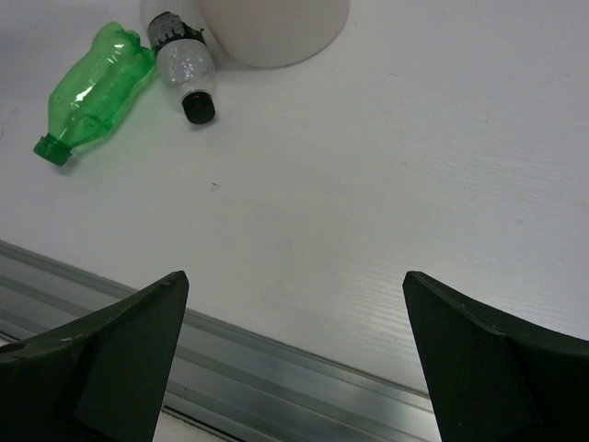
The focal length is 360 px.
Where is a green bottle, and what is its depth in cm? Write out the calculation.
Location: (93, 98)
Endpoints: (46, 159), (139, 38)
Span in the image = sqrt((139 - 46)^2 + (159 - 38)^2) = 153 px
True span: about 15.8 cm
Depth = focal length * true span / span in the image = 360 * 15.8 / 153 = 37.2 cm
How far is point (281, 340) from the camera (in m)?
0.290
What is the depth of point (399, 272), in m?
0.289
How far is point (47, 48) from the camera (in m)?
0.467
